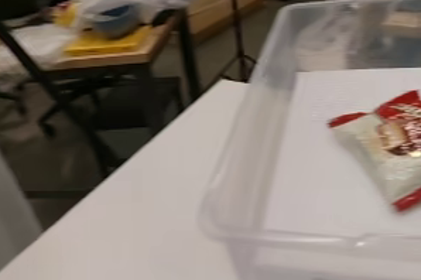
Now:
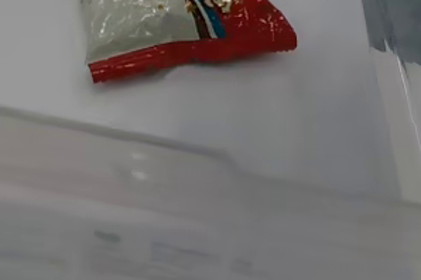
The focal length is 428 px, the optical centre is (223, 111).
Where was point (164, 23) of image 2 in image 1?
out of view
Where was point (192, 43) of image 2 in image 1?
out of view
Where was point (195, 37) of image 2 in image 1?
out of view
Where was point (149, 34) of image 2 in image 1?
[420, 178]
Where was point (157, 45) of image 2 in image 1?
out of view
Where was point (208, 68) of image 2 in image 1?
out of view
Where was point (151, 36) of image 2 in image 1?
out of view
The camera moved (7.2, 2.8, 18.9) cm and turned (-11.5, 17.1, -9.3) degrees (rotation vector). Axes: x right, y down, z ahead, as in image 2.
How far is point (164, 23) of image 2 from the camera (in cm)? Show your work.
Same point in image 1: out of view, so can't triangulate
Depth: about 18.0 cm
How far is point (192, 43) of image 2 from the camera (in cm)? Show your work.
Same point in image 1: out of view, so can't triangulate
Depth: about 18.6 cm
